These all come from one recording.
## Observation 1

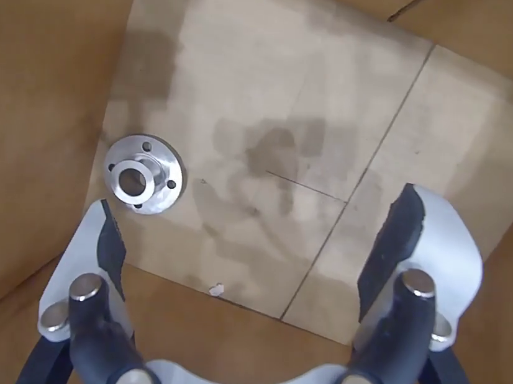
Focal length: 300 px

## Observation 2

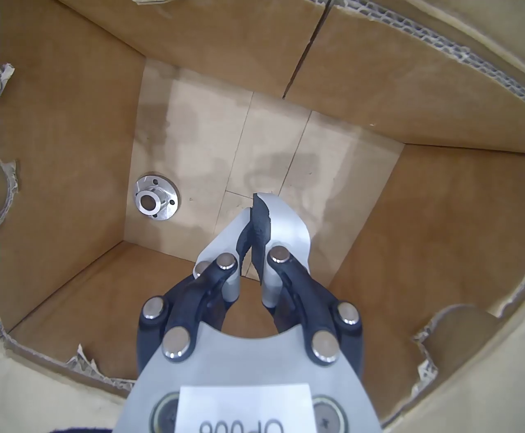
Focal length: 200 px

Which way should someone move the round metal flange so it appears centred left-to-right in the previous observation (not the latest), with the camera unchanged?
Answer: Right.
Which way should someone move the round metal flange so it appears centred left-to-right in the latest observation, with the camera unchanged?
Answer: Right.
